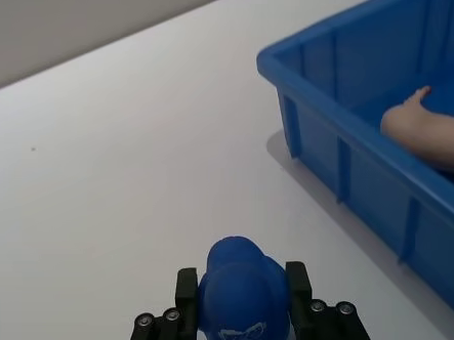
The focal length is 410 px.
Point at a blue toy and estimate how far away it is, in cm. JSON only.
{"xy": [243, 304], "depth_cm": 14.6}
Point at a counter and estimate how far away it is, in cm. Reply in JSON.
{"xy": [75, 193], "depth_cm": 27.4}
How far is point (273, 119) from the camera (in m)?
0.292
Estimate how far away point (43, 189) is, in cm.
28.3
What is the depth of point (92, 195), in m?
0.270
